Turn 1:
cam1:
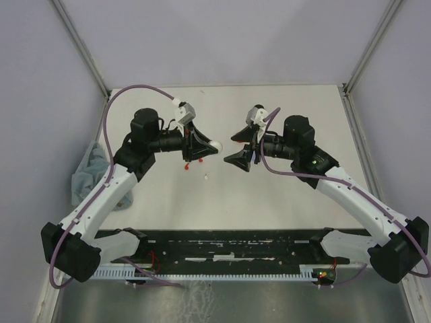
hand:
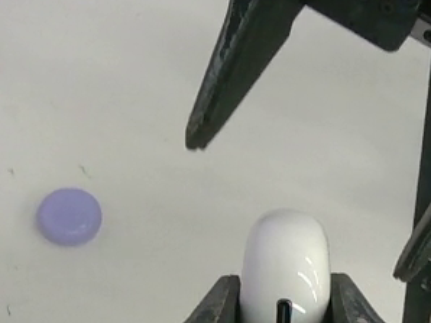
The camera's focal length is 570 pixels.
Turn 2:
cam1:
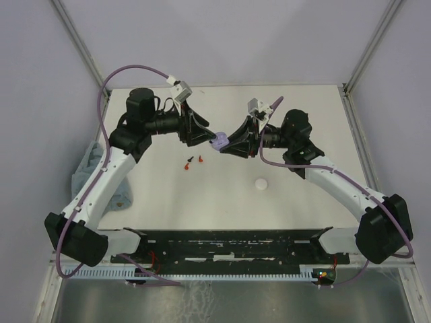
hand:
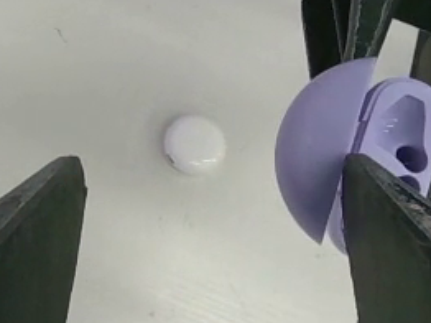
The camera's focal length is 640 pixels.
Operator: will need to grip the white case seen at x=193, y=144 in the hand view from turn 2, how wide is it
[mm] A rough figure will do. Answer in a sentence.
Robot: The real-world width of the white case seen at x=193, y=144 in the hand view from turn 2 is close to 50 mm.
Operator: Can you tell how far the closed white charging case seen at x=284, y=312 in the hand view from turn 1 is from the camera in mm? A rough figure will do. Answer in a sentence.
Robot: The distance from the camera to the closed white charging case seen at x=284, y=312 in the hand view from turn 1 comes out to 116 mm.
